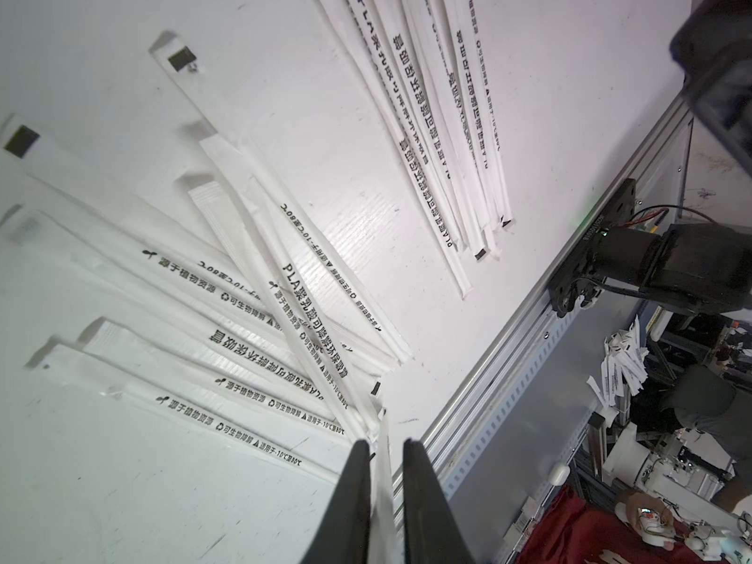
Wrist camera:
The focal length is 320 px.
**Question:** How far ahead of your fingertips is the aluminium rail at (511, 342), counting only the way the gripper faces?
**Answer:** Roughly 10 inches ahead of the tips.

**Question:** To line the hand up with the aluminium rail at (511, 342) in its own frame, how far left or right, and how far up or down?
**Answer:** Move the gripper 5 inches to the right and 6 inches down.

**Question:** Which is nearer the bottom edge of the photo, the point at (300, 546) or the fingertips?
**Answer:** The point at (300, 546) is nearer the bottom of the photo than the fingertips.

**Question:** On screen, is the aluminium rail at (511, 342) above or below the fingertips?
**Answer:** In the photo, the aluminium rail at (511, 342) is above the fingertips.

